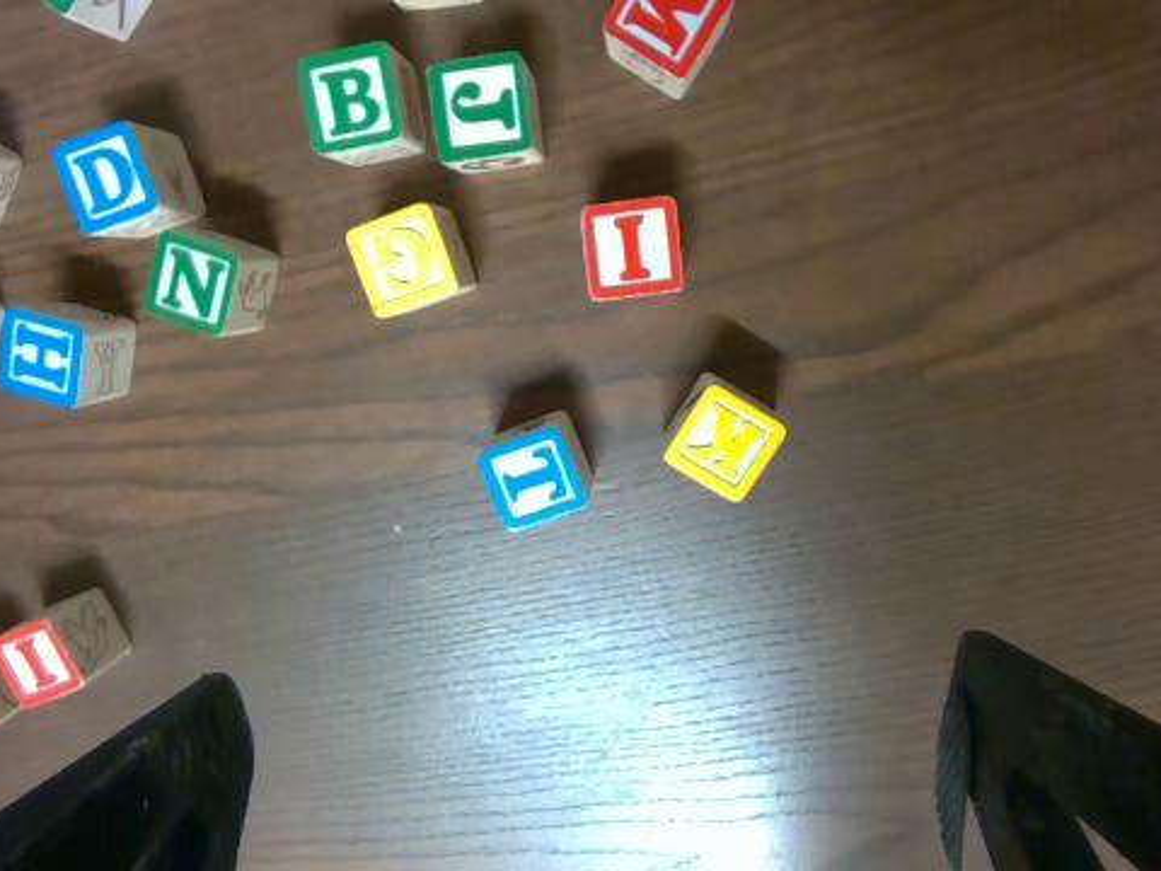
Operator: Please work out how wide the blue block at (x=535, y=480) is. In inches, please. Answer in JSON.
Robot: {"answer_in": 1.3}
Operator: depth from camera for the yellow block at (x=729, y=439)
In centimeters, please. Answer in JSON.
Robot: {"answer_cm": 25.8}
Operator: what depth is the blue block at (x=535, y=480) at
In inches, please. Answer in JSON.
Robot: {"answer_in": 10.5}
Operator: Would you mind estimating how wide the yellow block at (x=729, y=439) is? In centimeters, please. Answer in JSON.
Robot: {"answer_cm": 3.2}
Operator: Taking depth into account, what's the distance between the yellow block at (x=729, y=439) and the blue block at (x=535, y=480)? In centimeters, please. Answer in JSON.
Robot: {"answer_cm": 6.6}
